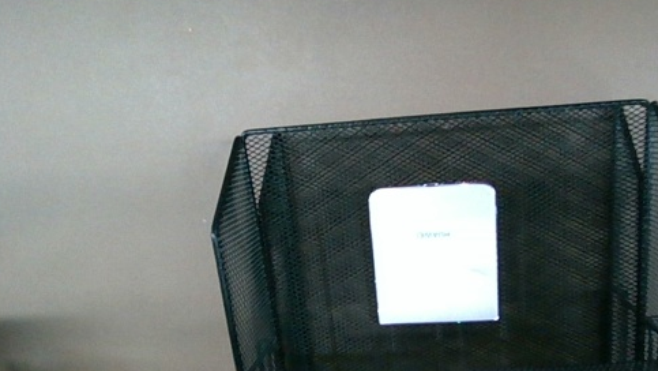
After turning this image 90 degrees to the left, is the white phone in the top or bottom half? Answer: top
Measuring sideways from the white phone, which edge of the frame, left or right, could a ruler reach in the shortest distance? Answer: right
